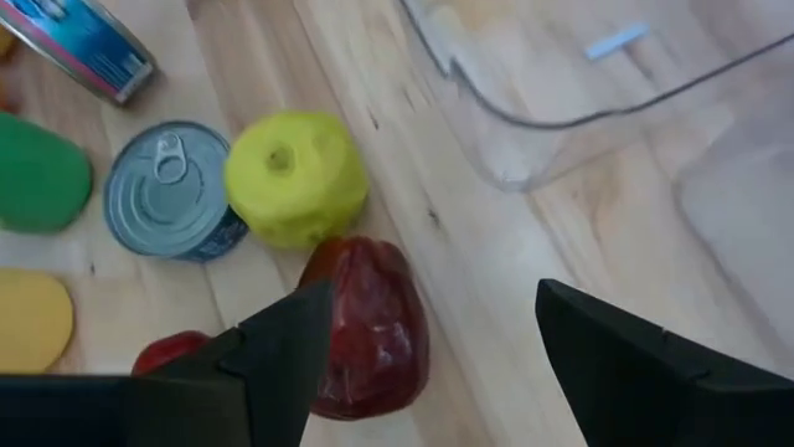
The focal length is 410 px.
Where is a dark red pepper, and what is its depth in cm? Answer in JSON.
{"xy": [374, 383], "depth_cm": 17.0}
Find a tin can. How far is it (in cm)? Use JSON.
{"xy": [171, 219], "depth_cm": 23.8}
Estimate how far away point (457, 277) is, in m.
0.236
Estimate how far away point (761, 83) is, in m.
0.234
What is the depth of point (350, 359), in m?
0.170
